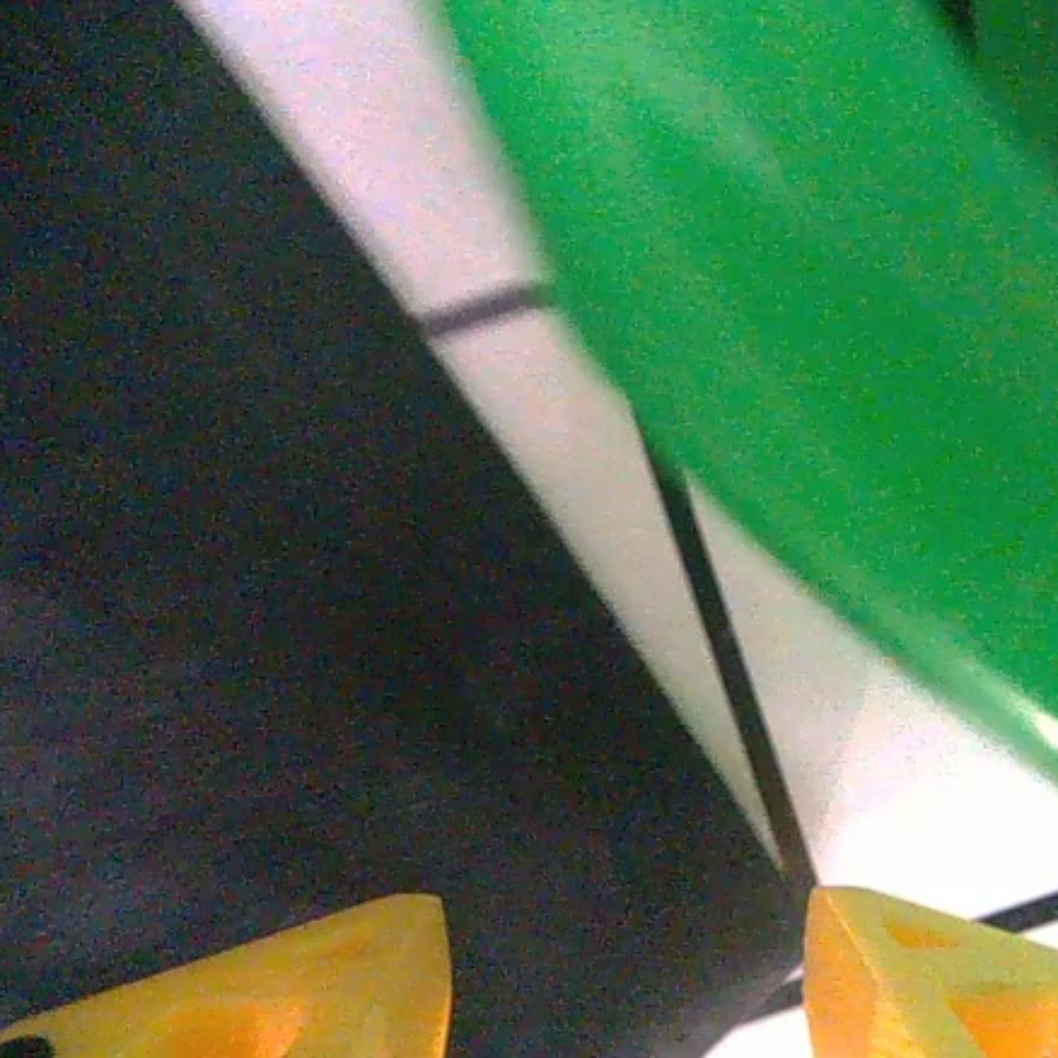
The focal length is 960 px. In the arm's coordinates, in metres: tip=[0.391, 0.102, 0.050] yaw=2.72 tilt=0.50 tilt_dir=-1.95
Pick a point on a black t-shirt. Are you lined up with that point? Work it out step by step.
Black t-shirt: at (148, 532)
Going straight down, the gripper lands at: (630, 857)
Gap right in the picture ~ -0.063 m
Gap up in the picture ~ 0.044 m
Picture right, in the arm's axes = (cos(yaw), sin(yaw)) = (cos(2.72), sin(2.72)) = (-0.912, 0.409)
Picture up, in the arm's axes = (-sin(yaw), cos(yaw)) = (-0.409, -0.912)
Move = gap right * picture right + gap up * picture up = -0.063 * (-0.912, 0.409) + 0.044 * (-0.409, -0.912) = (0.039, -0.066) m
Goal = tip + move = (0.391, 0.102) + (0.039, -0.066) = (0.430, 0.036) m
Distance to move = sqrt(0.039**2 + (-0.066)**2) = 0.077 m
Lined up (within 0.02 m)? 0.077 >= 0.02, so no
